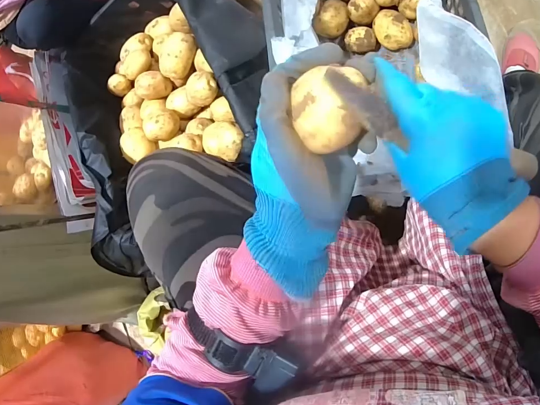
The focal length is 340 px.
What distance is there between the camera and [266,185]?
23.8 cm

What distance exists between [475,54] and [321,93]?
0.339 m

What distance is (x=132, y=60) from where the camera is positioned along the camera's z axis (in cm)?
64.5

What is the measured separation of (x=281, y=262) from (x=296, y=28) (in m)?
0.416

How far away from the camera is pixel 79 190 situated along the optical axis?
61.7 cm

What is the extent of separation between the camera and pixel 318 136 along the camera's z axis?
22.3cm

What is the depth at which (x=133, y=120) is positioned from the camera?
0.698 metres

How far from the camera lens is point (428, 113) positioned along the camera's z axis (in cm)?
18.9

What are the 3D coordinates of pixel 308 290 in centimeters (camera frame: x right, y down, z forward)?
(3.0, 7.1, 26.7)

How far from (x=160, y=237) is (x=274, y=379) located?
179mm

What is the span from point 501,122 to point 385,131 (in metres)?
0.085

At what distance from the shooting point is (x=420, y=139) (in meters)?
0.200

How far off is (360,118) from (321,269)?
0.127m

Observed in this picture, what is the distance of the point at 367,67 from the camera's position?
0.228 m

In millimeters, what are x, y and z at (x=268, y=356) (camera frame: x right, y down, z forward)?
(-4, 139, 287)

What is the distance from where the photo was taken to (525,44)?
54.0 cm

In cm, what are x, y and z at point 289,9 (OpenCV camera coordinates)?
(2.8, -32.0, 50.4)

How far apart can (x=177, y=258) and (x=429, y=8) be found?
470mm
